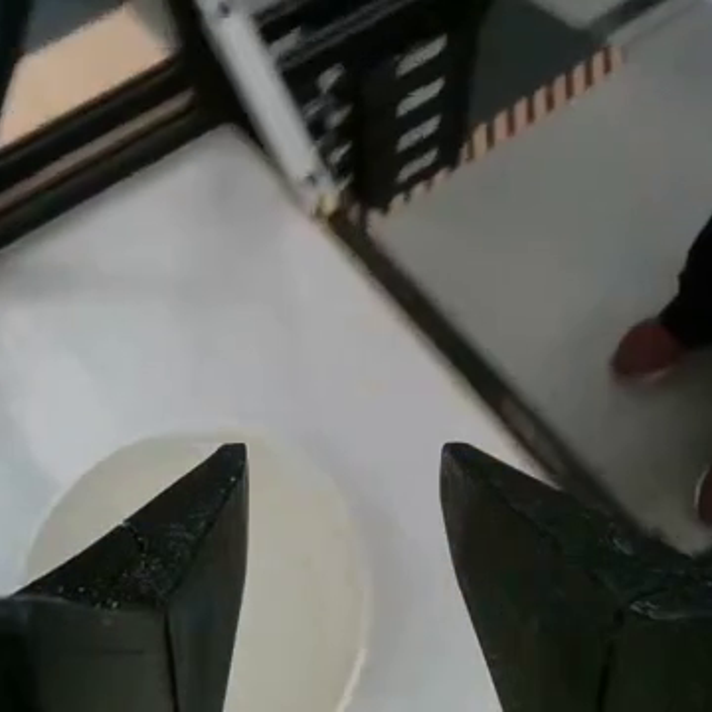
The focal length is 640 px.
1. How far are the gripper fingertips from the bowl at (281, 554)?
Something like 23.4 cm.
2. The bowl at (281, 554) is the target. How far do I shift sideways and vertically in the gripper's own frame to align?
Go 1.3 cm left and 15.0 cm down.
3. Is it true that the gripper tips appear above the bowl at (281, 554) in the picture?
Yes.
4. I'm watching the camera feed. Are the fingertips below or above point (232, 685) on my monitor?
The fingertips appear above point (232, 685) in the image.
